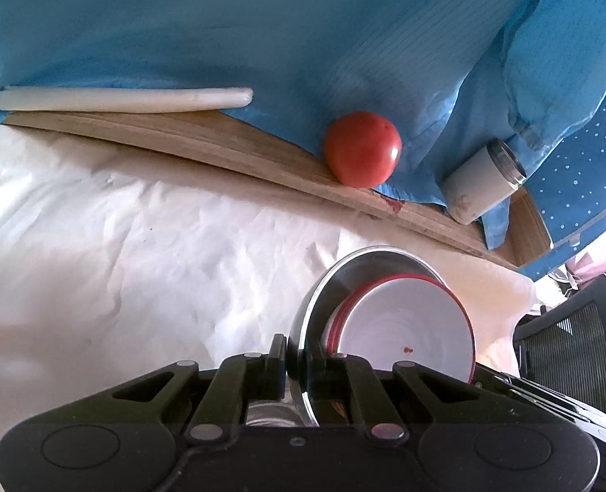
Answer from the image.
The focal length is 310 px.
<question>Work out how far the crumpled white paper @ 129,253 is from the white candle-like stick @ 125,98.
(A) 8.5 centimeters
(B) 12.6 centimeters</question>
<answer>B</answer>
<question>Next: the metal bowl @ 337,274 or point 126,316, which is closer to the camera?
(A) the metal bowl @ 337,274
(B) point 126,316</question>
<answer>A</answer>
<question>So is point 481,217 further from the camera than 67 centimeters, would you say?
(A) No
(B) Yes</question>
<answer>A</answer>
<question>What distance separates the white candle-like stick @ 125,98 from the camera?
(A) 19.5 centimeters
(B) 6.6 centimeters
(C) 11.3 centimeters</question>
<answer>A</answer>
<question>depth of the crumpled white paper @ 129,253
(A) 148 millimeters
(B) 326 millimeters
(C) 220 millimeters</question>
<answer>C</answer>
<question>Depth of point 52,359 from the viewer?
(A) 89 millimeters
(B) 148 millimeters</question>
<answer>B</answer>
